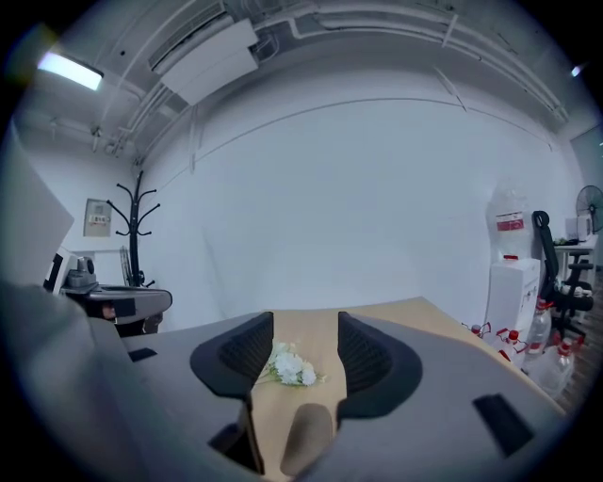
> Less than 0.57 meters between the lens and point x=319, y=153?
No
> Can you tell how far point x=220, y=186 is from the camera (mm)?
1123 millimeters
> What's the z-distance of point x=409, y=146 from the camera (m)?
0.756 meters
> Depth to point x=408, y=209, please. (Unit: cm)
76.2 centimeters
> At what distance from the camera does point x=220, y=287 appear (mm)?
1100 millimeters
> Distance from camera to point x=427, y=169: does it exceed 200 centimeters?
No
